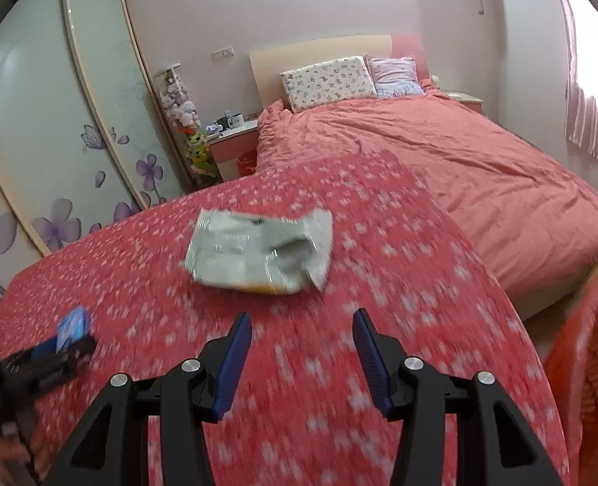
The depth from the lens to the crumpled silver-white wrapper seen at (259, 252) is 19.6 cm.
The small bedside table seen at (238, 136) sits 165.6 cm from the camera.
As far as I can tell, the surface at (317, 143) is 105.9 cm from the camera.
